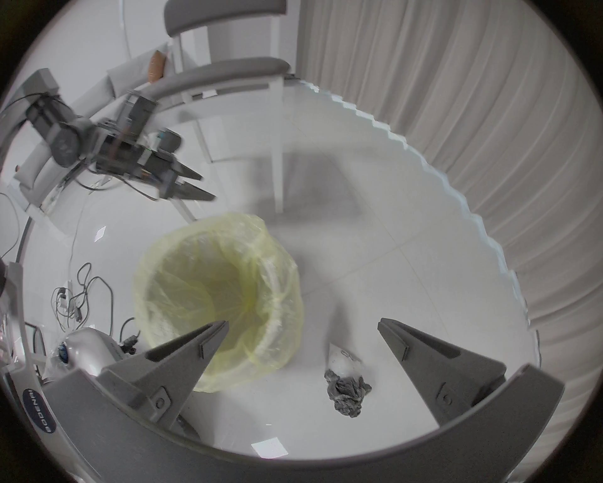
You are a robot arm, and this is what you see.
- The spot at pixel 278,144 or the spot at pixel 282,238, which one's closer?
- Out of the spot at pixel 282,238 and the spot at pixel 278,144, closest to the camera is the spot at pixel 278,144.
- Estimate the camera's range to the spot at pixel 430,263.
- The spot at pixel 430,263 is at a depth of 0.518 m.
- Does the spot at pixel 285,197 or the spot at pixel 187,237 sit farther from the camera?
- Of the spot at pixel 285,197 and the spot at pixel 187,237, the one farther from the camera is the spot at pixel 285,197.
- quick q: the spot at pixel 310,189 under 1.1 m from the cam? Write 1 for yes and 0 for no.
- 1
